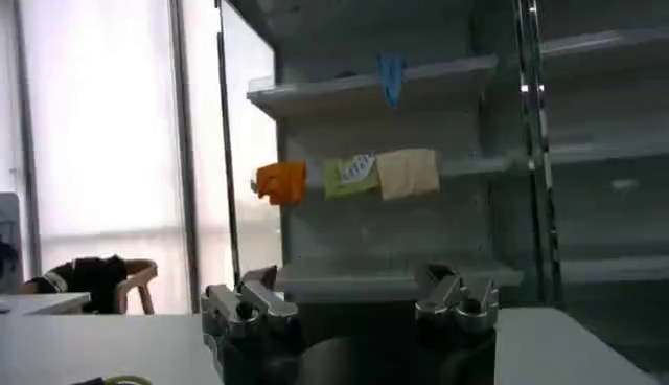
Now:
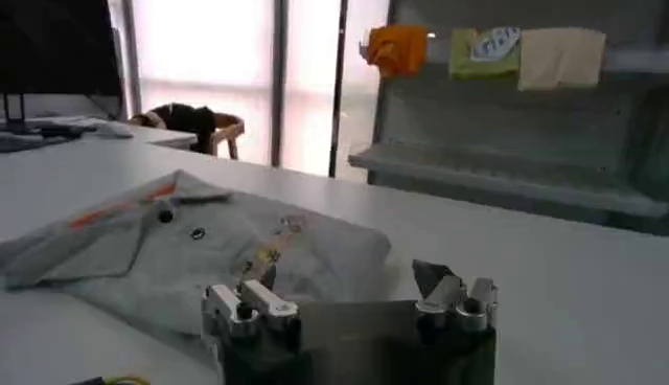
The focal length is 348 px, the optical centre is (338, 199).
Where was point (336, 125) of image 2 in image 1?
[235, 255]
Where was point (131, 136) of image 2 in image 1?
[6, 310]
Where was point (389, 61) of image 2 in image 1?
[275, 192]
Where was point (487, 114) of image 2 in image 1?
[377, 220]
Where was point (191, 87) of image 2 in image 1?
[99, 238]
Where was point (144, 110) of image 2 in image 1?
[44, 271]
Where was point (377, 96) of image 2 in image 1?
[281, 221]
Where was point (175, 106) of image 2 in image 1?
[78, 261]
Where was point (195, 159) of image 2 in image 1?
[77, 322]
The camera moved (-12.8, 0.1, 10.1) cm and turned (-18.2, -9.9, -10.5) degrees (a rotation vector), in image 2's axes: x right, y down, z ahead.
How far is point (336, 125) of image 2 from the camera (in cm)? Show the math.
Match in image 1: (235, 255)
Lens distortion: small
Corrected for the turn = (235, 255) rotated by (18.2, 9.9, 10.5) degrees = (299, 130)
Shift in x = 299 − 336 = -37 px
Pixels from centre = 299 − 338 = -39 px
Depth = (focal length × move right − pixels from centre × move ahead) / shift = (348 × (-12.8) − (-39) × 10.1) / (-37) = (-4454.4 − (-393.9)) / (-37) = -4060.5 / (-37) = 109.7 cm
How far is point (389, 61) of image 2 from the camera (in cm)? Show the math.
Match in image 1: (275, 192)
Lens distortion: small
Corrected for the turn = (275, 192) rotated by (18.2, 9.9, 10.5) degrees = (347, 72)
Shift in x = 347 − 389 = -42 px
Pixels from centre = 347 − 338 = 9 px
Depth = (focal length × move right − pixels from centre × move ahead) / shift = (348 × (-12.8) − 9 × 10.1) / (-42) = (-4454.4 − 90.9) / (-42) = -4545.3 / (-42) = 108.2 cm
